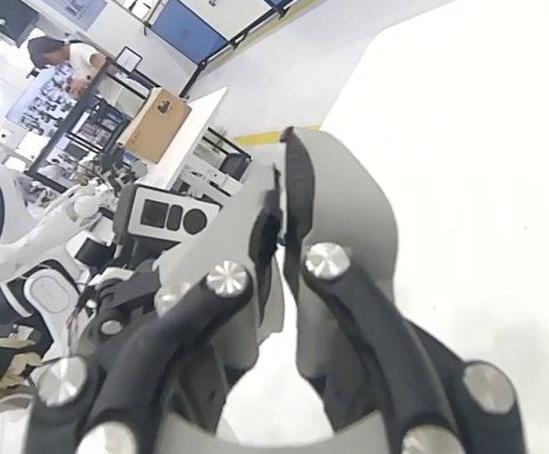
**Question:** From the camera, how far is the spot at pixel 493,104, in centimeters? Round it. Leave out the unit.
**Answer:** 36

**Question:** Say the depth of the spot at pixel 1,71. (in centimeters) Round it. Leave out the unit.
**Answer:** 441

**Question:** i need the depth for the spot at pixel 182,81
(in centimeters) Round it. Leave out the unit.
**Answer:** 454

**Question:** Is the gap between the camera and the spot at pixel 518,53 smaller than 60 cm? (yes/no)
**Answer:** Yes

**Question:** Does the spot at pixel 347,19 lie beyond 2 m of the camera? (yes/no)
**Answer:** Yes

